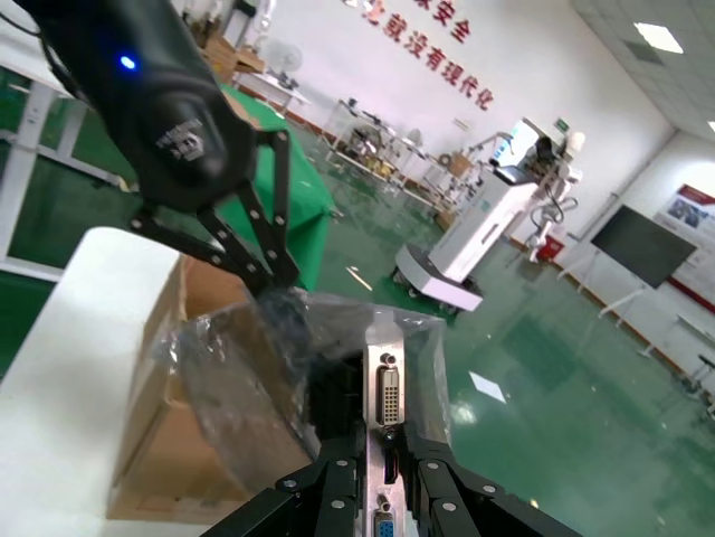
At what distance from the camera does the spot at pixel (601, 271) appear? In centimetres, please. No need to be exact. About 660 centimetres.
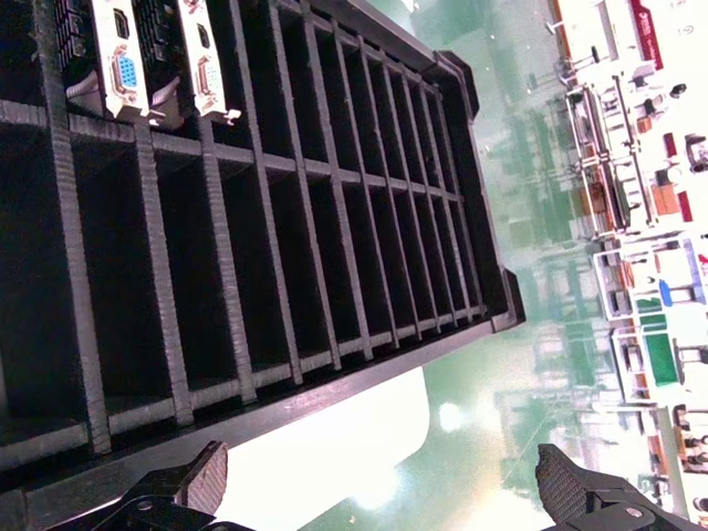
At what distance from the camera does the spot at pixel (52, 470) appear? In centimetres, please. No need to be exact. About 18 centimetres.
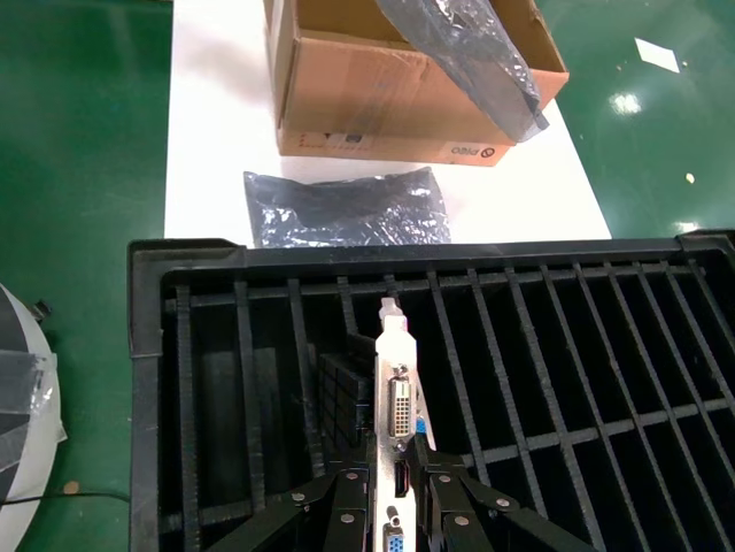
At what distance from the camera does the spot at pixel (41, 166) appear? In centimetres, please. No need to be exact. About 119 centimetres.
